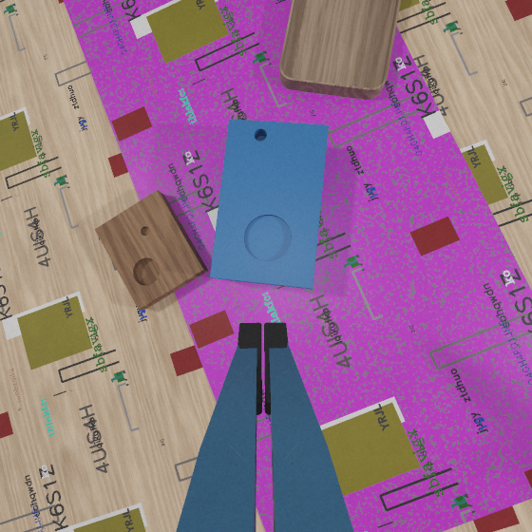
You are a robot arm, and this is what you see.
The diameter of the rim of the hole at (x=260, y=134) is 11 millimetres.
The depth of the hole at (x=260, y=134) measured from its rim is 12 millimetres.
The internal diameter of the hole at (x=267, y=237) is 39 millimetres.
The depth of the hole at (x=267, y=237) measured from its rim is 3 millimetres.
